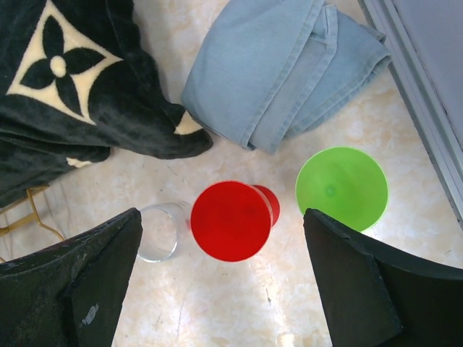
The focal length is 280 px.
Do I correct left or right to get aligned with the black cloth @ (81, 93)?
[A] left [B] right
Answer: [A] left
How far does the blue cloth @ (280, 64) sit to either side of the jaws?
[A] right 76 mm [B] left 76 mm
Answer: [A] right 76 mm
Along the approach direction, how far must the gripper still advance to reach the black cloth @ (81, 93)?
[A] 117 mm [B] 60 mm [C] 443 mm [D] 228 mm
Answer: [D] 228 mm
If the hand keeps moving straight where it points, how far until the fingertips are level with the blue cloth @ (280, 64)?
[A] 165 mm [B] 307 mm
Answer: [B] 307 mm
